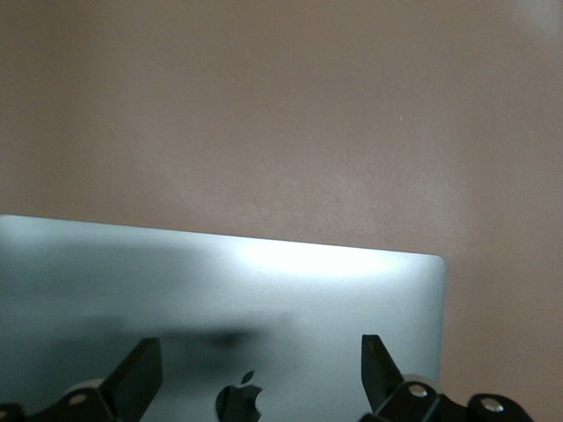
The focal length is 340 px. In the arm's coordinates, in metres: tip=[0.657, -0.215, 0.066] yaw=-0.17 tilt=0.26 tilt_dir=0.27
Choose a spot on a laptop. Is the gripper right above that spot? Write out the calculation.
Laptop: pixel (278, 309)
Going straight down, the gripper lands at: (245, 310)
Offset right in the image ≈ 0.022 m
Offset up in the image ≈ -0.001 m
Image right, in the arm's axes = (cos(yaw), sin(yaw)) = (cos(-0.17), sin(-0.17)) = (0.986, -0.169)
Image up, in the arm's axes = (-sin(yaw), cos(yaw)) = (0.169, 0.986)
Move = offset right × image right + offset up × image up = 0.022 × (0.986, -0.169) + (-0.001) × (0.169, 0.986) = (0.022, -0.005) m
Target = tip + move = (0.657, -0.215) + (0.022, -0.005) = (0.679, -0.220) m
Distance to move = √(0.022² + (-0.005)²) = 0.023 m
Lined up (within 0.02 m)? 0.023 ≥ 0.02, so no
